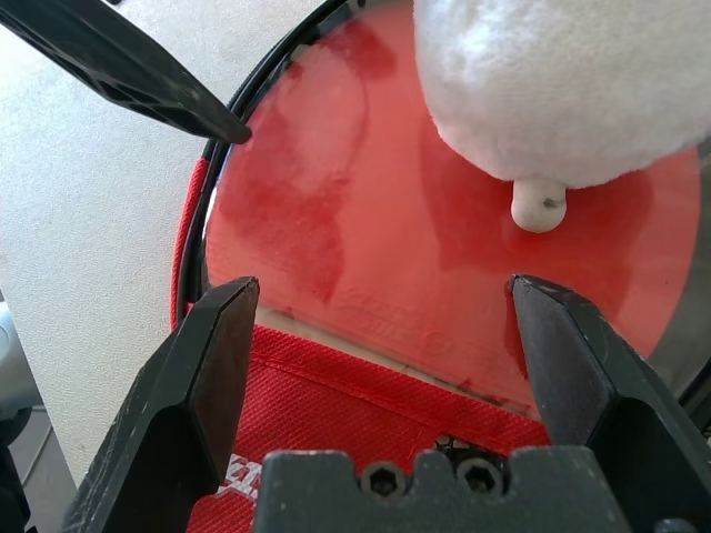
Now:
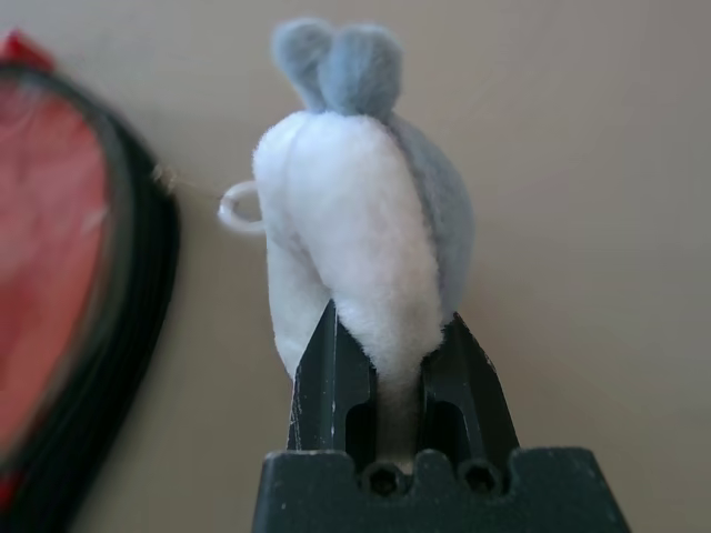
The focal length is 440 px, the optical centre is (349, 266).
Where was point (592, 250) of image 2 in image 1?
out of view
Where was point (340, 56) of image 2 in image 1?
out of view
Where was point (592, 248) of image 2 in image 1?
out of view
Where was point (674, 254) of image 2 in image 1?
out of view
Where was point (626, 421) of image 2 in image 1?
out of view
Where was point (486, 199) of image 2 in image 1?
out of view
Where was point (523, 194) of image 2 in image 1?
out of view
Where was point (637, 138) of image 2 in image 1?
out of view
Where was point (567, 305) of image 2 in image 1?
out of view
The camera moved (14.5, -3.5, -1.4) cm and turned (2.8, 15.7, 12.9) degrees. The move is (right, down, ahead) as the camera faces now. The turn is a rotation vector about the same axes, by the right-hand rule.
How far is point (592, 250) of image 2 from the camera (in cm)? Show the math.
In image 1: out of view, so can't triangulate
Depth by eye: about 15.8 cm
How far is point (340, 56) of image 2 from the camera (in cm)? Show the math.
In image 1: out of view, so can't triangulate
Depth by eye: about 9.2 cm
